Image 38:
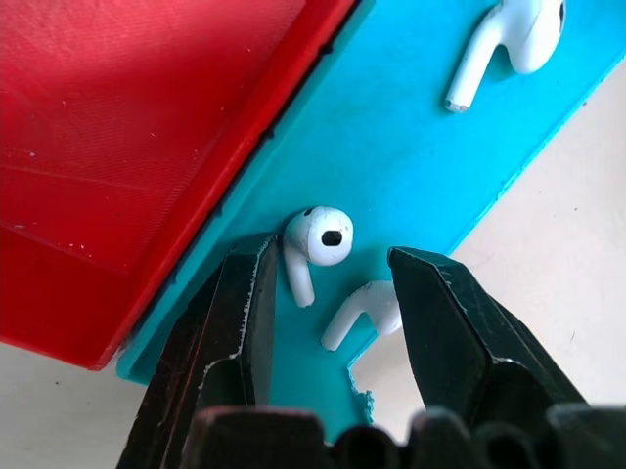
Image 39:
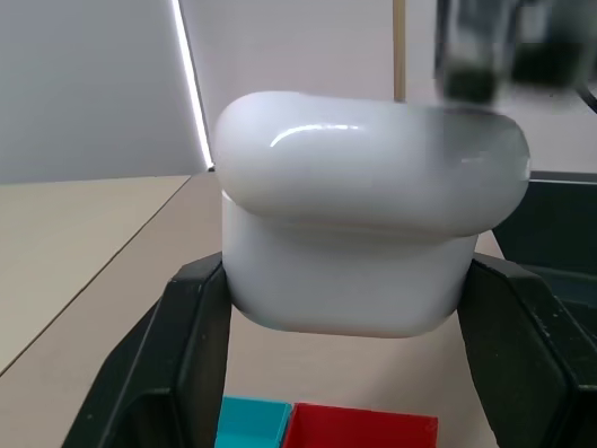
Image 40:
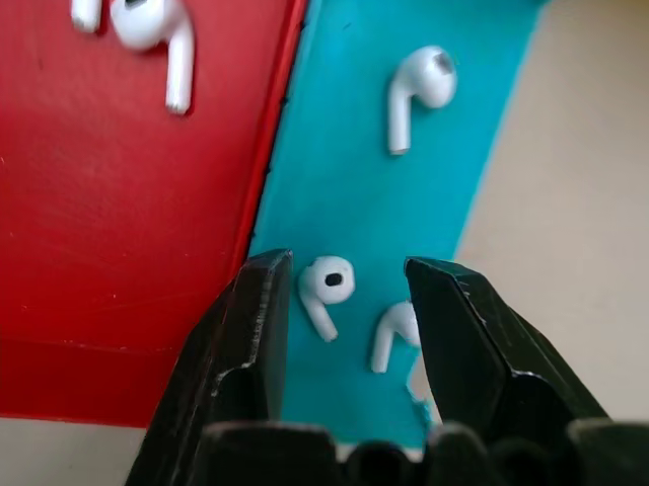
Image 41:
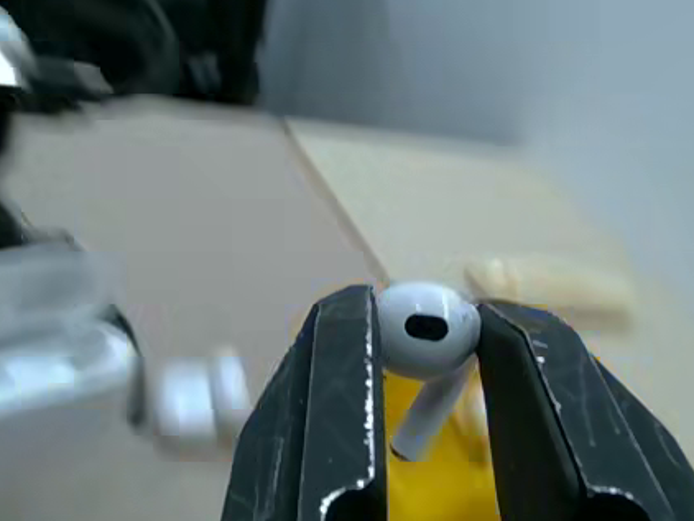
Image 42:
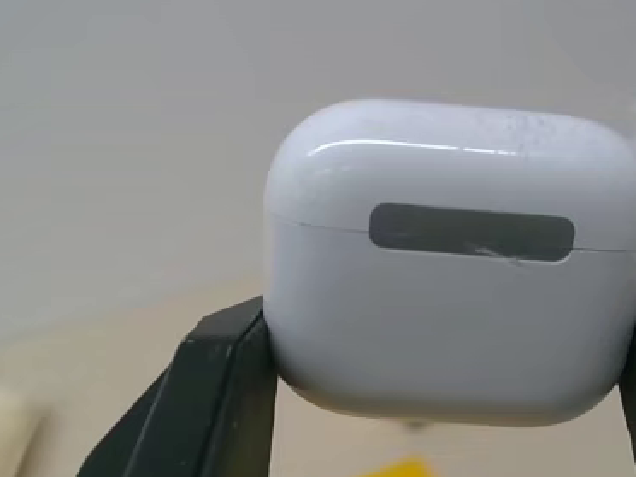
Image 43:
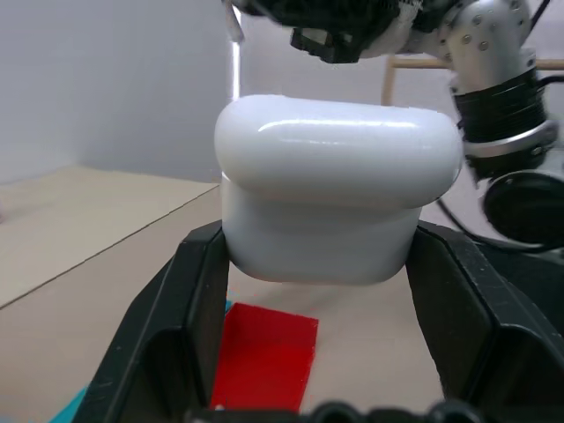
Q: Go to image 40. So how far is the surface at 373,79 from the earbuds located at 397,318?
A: That's roughly 72 mm.
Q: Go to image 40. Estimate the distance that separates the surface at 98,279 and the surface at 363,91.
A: 92 mm or so.
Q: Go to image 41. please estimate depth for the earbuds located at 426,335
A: Depth: 94 mm.
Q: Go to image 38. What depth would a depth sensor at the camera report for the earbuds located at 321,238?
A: Depth: 89 mm.
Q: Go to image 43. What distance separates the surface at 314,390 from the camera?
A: I'd estimate 238 mm.
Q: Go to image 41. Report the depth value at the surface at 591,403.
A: The surface at 591,403 sits about 65 mm away.
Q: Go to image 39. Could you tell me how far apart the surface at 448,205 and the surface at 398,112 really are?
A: Best guess: 16 mm.
